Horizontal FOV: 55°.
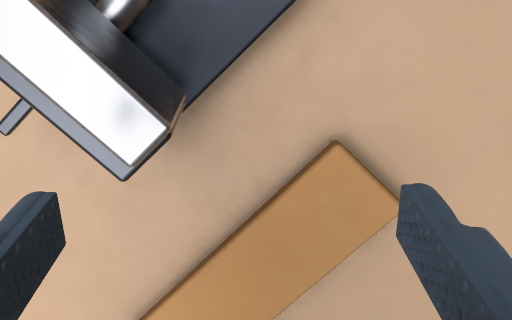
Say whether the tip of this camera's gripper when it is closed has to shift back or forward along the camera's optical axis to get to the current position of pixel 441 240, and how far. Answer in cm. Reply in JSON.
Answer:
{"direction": "back", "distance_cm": 3.6}

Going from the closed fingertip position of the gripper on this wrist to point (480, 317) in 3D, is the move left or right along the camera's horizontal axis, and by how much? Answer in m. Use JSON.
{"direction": "right", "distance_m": 0.057}

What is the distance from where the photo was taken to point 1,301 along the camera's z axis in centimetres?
12.1

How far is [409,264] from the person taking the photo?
0.366 metres

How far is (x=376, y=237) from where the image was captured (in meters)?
0.357

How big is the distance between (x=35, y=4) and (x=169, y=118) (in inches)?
2.64

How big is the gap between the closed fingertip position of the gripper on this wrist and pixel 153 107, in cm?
6.8

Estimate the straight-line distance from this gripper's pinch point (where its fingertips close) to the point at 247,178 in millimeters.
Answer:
175

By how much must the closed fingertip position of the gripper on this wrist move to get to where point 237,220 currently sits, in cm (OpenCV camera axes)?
(-0.5, 2.5, 18.6)

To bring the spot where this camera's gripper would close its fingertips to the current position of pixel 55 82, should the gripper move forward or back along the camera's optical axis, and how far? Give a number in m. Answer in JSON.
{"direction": "forward", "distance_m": 0.035}

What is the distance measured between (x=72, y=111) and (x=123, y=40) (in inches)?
2.13

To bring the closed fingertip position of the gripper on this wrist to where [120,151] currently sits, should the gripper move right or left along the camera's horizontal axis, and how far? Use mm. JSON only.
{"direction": "left", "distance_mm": 49}

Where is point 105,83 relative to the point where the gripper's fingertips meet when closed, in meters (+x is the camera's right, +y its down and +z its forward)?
(-0.053, -0.049, 0.036)

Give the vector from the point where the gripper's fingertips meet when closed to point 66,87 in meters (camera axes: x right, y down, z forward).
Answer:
(-0.068, -0.047, 0.036)

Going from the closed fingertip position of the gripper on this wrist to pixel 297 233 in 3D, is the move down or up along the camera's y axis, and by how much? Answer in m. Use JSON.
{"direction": "down", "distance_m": 0.033}

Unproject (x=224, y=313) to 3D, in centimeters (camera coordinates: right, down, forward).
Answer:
(-2.3, 11.3, 36.2)

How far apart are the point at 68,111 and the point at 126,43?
0.177ft

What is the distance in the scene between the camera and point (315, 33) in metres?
0.302

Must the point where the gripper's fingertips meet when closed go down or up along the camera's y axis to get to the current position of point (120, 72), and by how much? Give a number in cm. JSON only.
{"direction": "up", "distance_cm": 5.4}

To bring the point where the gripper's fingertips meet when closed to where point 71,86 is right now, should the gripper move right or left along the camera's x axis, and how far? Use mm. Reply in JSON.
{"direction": "left", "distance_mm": 66}
